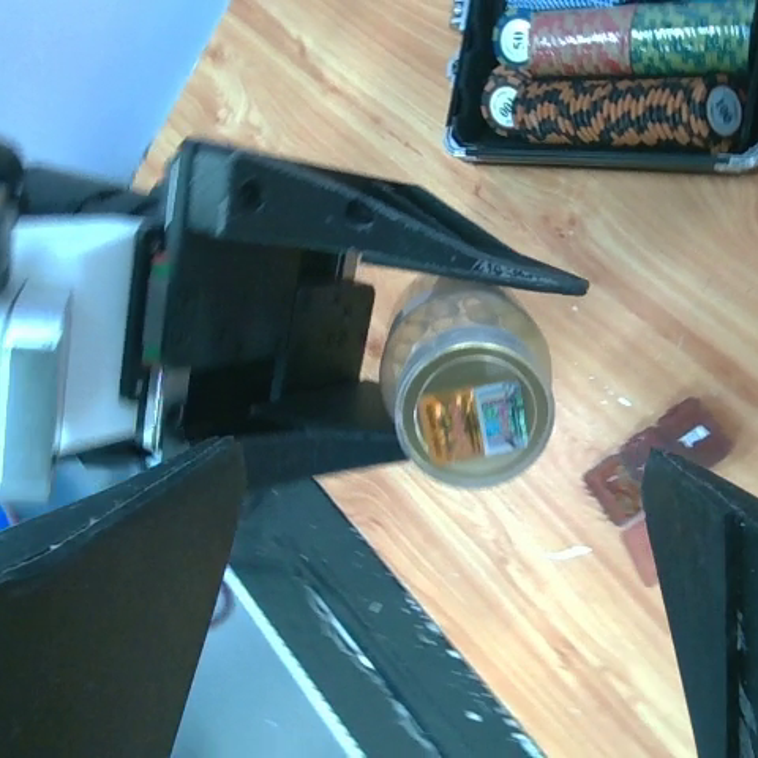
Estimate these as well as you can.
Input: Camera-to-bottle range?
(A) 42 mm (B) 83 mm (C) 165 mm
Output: C
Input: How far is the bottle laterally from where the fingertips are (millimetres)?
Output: 6 mm to the right
